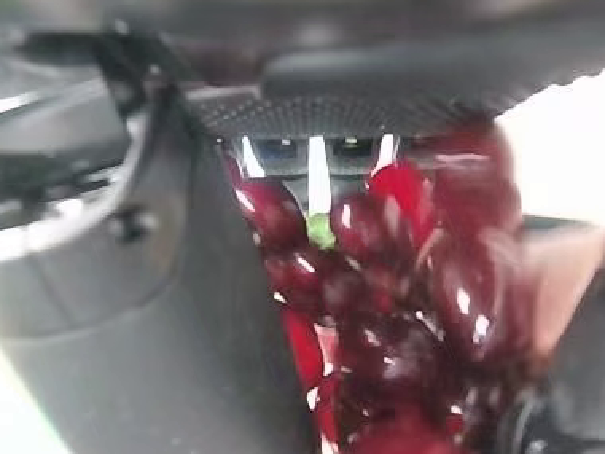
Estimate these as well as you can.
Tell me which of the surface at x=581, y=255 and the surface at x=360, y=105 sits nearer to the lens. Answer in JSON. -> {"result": "surface at x=360, y=105"}
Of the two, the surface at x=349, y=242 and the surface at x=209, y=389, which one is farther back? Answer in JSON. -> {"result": "surface at x=349, y=242"}
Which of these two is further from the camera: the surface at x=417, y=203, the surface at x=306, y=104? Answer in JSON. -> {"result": "surface at x=417, y=203"}
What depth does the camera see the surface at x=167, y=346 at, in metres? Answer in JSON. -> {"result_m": 0.060}
